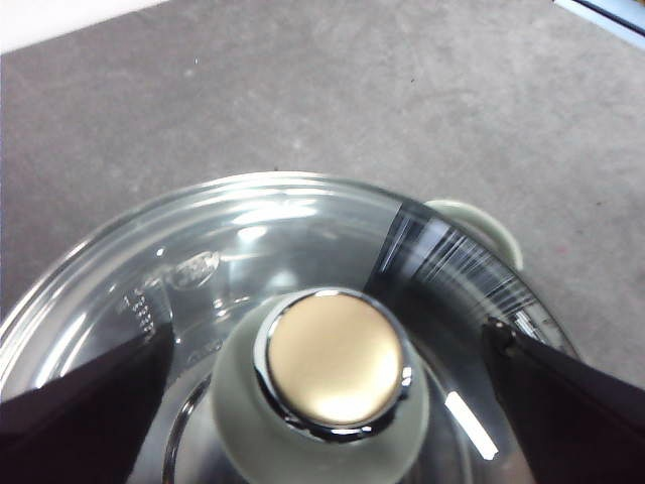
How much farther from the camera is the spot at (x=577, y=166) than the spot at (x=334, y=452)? It's 36.4cm deeper.
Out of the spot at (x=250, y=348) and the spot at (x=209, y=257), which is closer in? The spot at (x=250, y=348) is nearer the lens.
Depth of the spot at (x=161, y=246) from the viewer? 21.4cm.
